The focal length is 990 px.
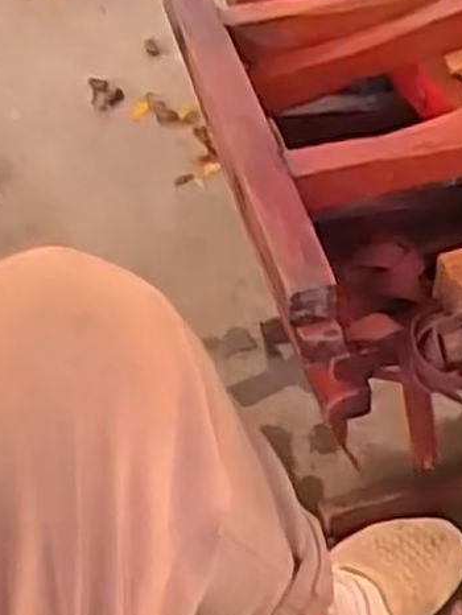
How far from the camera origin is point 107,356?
0.41m

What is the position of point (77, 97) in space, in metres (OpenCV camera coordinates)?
(-0.176, -0.240, 1.213)

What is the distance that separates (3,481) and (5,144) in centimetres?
85.3

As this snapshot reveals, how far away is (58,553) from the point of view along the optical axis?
0.42 m

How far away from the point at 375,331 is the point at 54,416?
187mm

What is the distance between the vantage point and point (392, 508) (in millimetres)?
844

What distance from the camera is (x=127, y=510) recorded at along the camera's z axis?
1.406ft

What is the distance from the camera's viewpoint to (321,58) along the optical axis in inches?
24.96

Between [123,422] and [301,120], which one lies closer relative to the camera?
[123,422]

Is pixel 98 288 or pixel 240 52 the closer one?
pixel 98 288

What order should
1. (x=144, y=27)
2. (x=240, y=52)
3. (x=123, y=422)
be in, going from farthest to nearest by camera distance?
1. (x=144, y=27)
2. (x=240, y=52)
3. (x=123, y=422)

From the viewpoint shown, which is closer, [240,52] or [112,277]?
[112,277]

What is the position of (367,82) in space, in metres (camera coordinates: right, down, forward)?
(0.090, -0.145, 0.662)

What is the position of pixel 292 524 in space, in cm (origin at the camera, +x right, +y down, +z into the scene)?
(3.9, 14.0, 62.8)

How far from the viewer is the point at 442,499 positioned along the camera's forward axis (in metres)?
0.85

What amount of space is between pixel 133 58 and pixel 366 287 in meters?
0.72

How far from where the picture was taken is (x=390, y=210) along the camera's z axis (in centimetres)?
60.3

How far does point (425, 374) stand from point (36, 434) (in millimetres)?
212

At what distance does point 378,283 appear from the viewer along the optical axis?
593 millimetres

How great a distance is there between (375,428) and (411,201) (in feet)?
1.23

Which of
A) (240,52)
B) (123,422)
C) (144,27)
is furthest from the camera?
(144,27)

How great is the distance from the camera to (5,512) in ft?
1.36

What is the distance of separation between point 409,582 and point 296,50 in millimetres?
409
